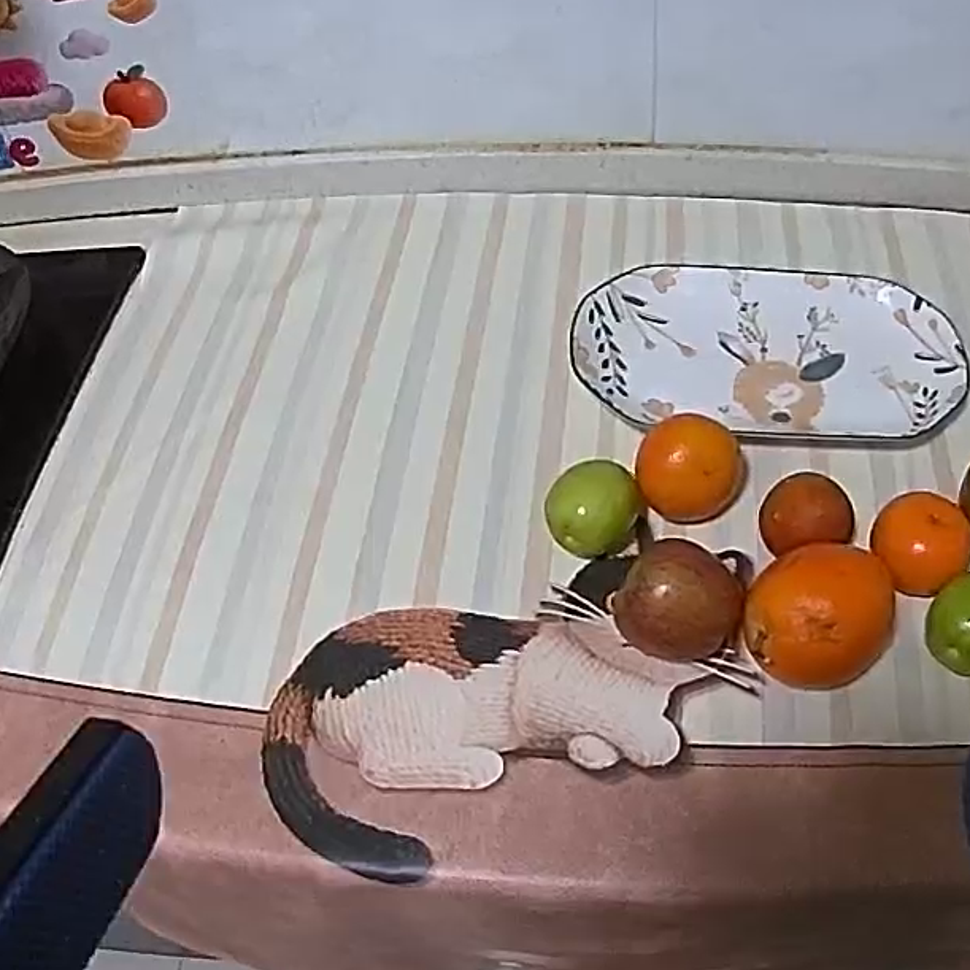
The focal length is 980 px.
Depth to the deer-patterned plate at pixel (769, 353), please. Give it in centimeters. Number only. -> 66.9
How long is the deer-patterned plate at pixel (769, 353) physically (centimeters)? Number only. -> 27.9
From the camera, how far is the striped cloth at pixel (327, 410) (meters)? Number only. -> 0.661
